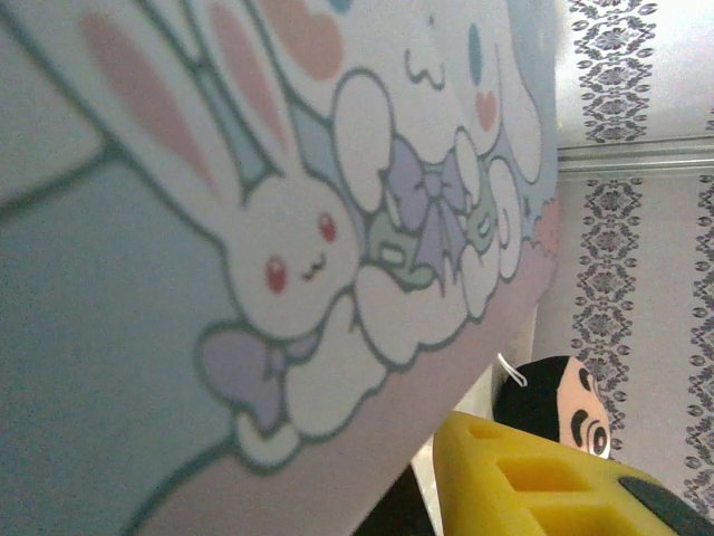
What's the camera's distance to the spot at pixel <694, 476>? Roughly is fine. around 50 cm
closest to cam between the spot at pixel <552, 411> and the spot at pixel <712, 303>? the spot at pixel <552, 411>
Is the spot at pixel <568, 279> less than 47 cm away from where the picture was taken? no
